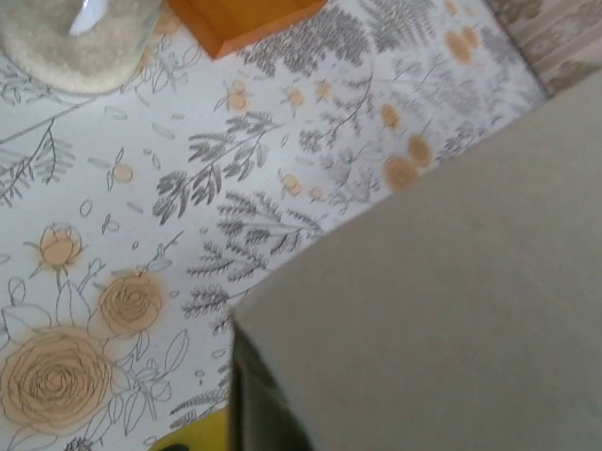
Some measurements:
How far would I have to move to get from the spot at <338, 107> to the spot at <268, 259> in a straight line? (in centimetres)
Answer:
14.0 centimetres
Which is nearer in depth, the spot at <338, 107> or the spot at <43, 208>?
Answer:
the spot at <43, 208>
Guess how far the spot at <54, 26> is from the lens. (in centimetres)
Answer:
19.5 centimetres
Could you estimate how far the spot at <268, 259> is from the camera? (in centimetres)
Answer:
25.8 centimetres
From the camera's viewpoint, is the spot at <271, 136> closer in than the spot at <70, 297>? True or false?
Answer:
false
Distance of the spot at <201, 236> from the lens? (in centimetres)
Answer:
24.0 centimetres
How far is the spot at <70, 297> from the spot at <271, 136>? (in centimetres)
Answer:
15.0 centimetres
